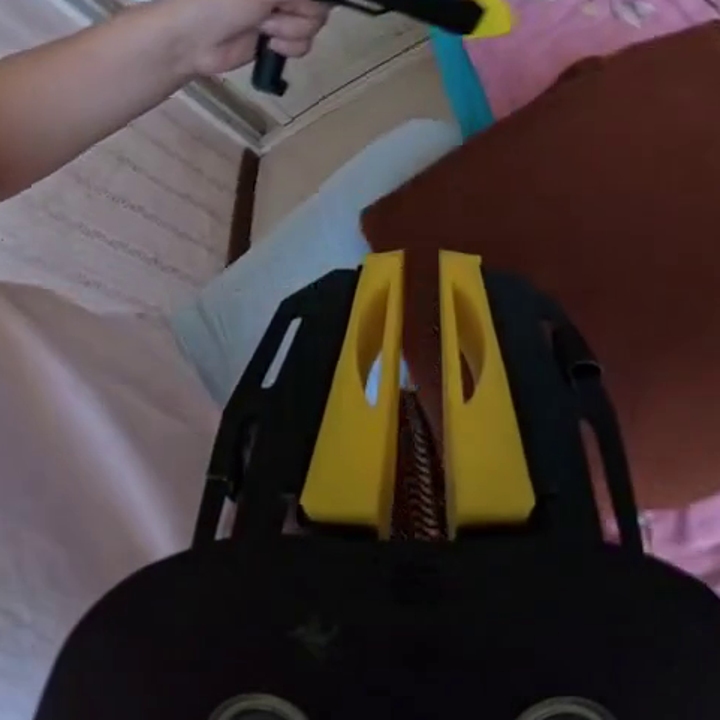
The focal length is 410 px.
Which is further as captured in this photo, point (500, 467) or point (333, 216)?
point (333, 216)

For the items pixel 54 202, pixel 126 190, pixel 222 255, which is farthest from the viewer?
pixel 222 255

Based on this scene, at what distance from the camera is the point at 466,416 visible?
75 mm

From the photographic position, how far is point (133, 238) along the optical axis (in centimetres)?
109.1

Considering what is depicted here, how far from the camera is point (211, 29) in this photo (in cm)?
17.1

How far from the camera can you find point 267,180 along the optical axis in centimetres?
143.1

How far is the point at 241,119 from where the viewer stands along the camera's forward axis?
1.352 meters

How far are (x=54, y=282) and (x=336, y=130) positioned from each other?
97.3 centimetres

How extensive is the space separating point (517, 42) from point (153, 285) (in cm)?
114.2

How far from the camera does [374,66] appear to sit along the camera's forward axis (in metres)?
1.140

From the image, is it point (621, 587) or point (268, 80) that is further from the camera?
point (268, 80)

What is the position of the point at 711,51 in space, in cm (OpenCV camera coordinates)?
(21.2, -17.4, 14.2)

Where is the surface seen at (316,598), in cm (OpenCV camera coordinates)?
(-0.6, 3.2, 5.2)

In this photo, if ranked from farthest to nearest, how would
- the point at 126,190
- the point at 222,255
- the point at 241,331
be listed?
1. the point at 222,255
2. the point at 126,190
3. the point at 241,331

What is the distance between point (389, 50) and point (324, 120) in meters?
0.339

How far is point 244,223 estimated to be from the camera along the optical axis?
1.409m

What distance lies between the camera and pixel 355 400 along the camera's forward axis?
0.081 metres

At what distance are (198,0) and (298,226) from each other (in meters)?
0.207

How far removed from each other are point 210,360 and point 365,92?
123.1 cm

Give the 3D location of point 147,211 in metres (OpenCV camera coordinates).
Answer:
(-0.653, -0.406, 1.120)

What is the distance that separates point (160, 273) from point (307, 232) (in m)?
1.002

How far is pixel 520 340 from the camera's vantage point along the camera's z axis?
3.36 inches

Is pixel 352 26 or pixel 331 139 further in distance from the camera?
pixel 331 139
